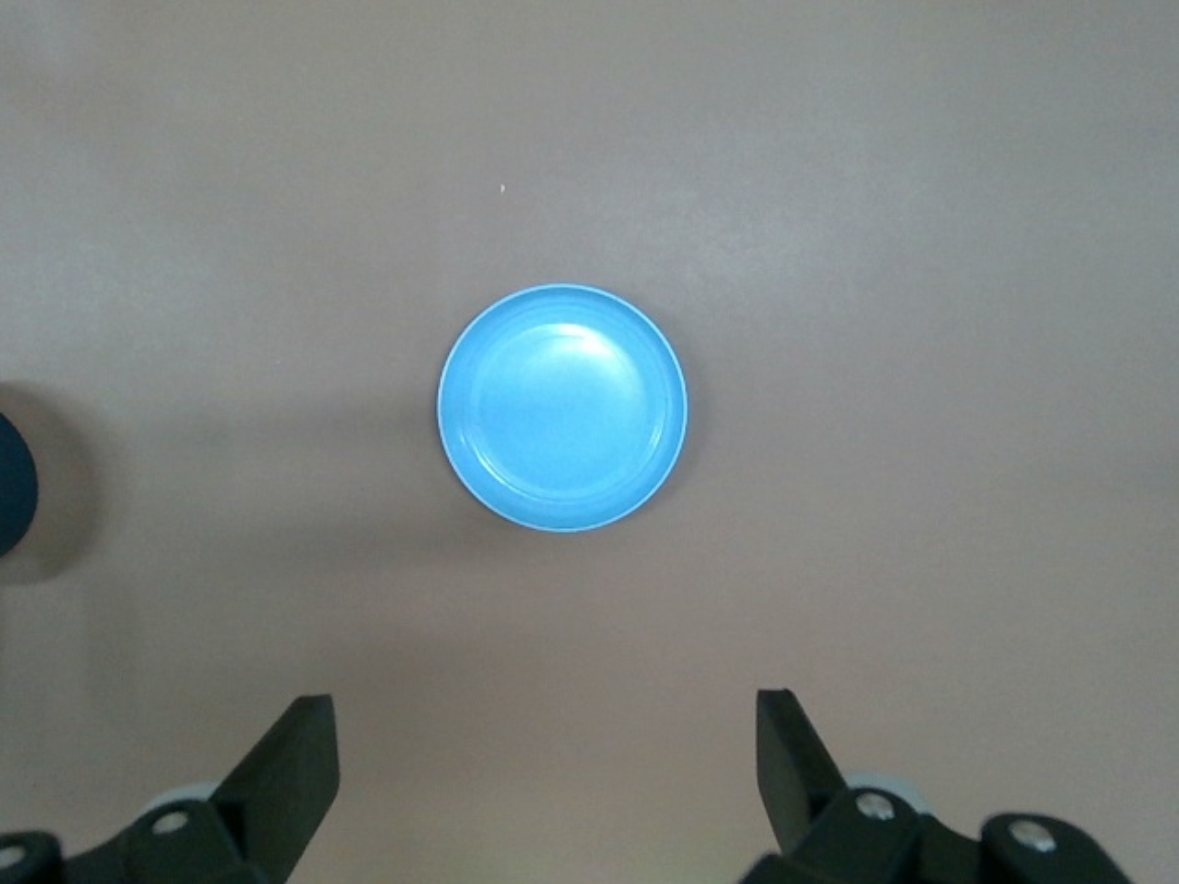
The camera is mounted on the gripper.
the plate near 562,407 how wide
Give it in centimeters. 19.9
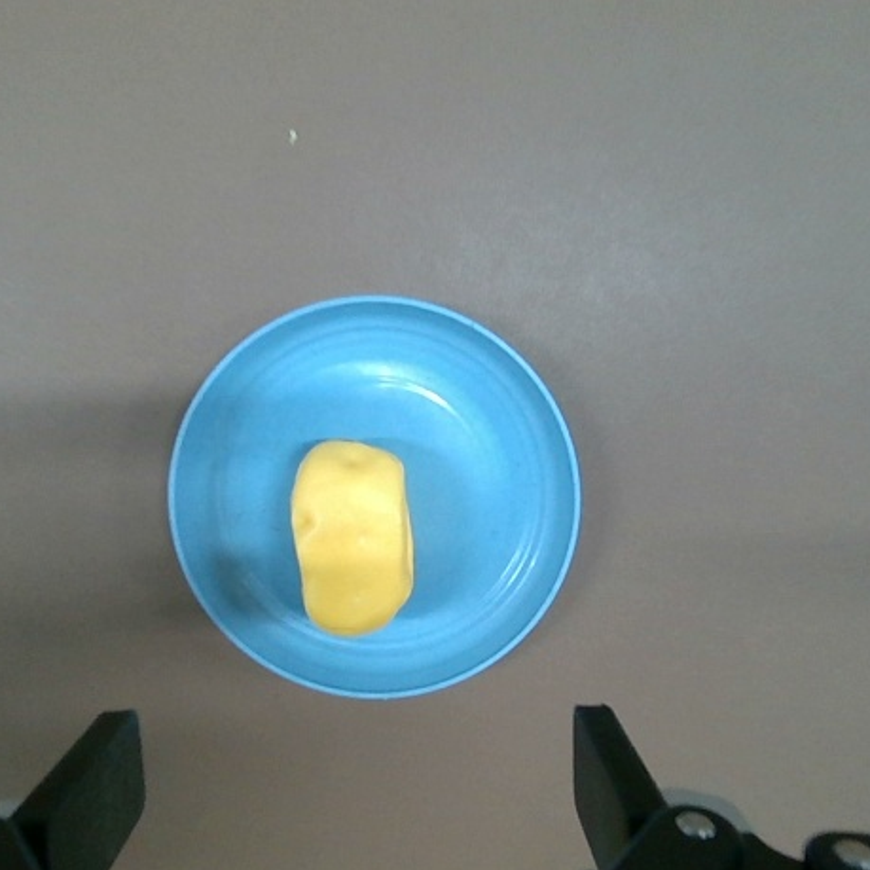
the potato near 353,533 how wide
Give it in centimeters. 5.3
